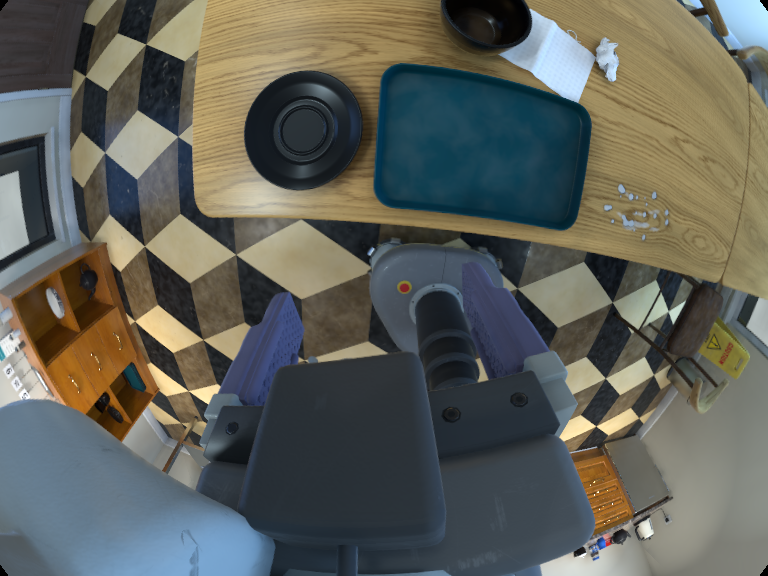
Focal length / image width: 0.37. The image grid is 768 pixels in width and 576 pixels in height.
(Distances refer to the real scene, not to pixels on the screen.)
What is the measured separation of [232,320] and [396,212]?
52.72 inches

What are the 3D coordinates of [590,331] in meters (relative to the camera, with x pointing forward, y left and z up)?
(1.324, -1.182, -0.249)

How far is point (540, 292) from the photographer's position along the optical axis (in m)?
1.23

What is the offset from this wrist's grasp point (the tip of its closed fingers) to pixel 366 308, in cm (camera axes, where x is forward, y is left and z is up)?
(114.9, 7.7, -8.8)

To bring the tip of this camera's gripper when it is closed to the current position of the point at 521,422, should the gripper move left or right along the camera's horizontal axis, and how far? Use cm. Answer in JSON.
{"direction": "right", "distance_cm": 3.6}

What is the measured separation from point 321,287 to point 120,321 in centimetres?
153.9

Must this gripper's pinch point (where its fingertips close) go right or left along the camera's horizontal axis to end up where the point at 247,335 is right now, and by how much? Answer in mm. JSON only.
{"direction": "left", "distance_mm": 61}

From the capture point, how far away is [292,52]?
27.2 cm

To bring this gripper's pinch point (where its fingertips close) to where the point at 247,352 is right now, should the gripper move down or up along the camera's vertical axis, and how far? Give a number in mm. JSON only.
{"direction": "down", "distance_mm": 22}

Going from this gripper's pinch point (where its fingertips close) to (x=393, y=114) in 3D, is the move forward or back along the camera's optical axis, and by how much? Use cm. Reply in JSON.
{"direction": "forward", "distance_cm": 15.2}

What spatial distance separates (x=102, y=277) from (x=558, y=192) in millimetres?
2261

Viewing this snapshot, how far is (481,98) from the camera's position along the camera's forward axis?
0.29 m

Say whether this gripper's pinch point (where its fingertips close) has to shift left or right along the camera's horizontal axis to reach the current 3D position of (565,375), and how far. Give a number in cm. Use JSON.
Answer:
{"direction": "right", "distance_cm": 6.1}

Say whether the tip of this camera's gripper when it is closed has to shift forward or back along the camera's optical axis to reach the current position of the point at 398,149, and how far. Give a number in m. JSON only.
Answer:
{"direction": "forward", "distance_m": 0.172}

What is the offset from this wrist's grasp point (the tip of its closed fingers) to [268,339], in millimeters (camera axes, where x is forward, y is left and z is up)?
(-39, 48, -17)

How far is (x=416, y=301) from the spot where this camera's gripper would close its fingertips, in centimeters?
81.5

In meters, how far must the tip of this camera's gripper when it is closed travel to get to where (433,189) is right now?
0.24

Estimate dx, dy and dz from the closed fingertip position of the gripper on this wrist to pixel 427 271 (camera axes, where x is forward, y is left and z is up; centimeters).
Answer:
(77.6, -14.7, 6.1)

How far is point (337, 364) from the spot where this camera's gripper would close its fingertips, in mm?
104

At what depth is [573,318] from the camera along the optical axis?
129.0 centimetres
